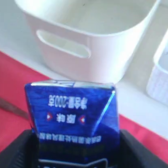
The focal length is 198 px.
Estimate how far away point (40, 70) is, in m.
0.368
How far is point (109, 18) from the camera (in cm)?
40.8
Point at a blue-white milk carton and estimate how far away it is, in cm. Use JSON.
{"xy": [73, 133], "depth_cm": 9.2}
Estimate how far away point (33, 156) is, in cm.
10.5
